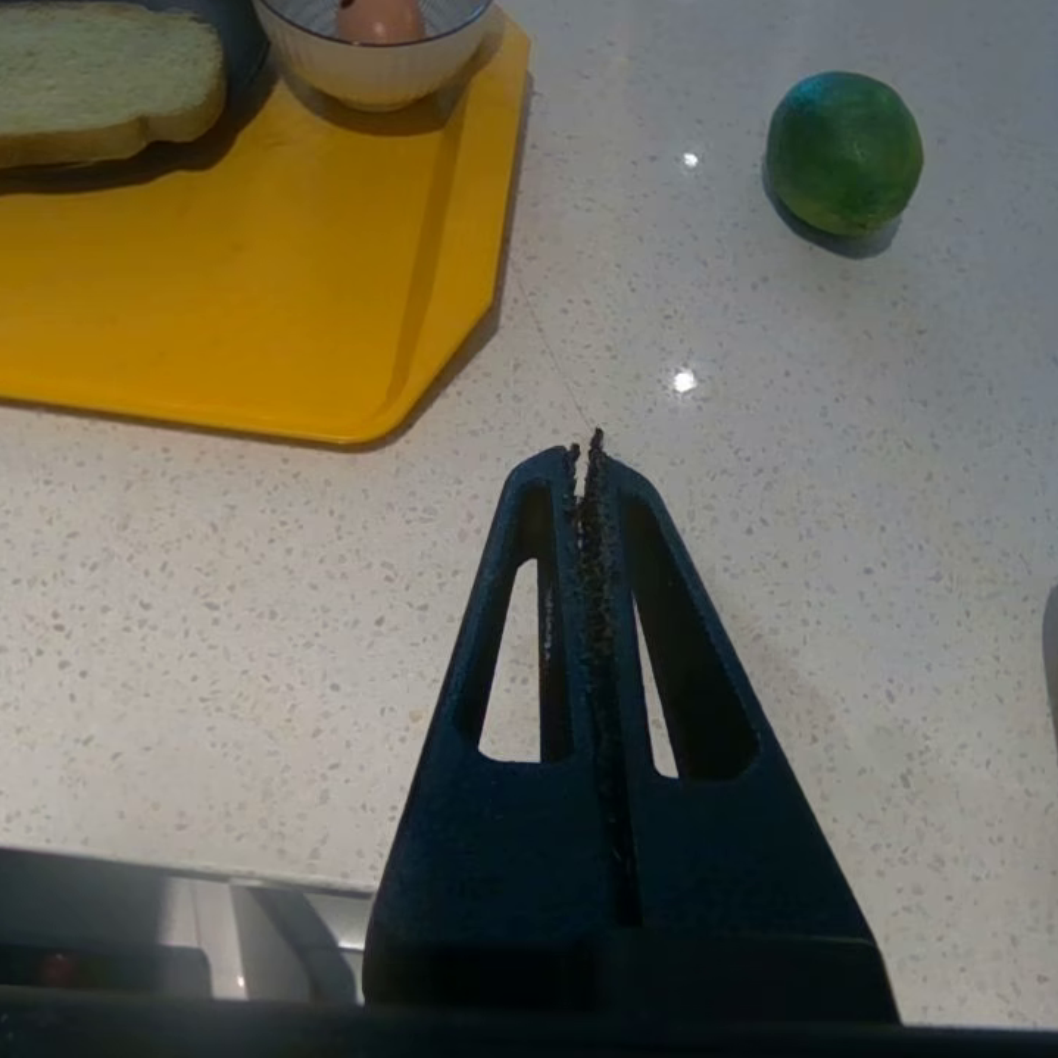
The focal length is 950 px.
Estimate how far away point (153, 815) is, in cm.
32.5
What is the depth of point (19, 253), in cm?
42.2
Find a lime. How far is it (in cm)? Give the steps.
Position in the image: (842, 133)
Endpoints: (825, 229), (864, 75)
Size in pixels = √((864 - 825)² + (229 - 75)²) = 159 px
Real size ≈ 6.8 cm
Depth = focal length · real size / size in pixels = 950 · 6.8 / 159 = 40.6 cm
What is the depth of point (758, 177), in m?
0.476
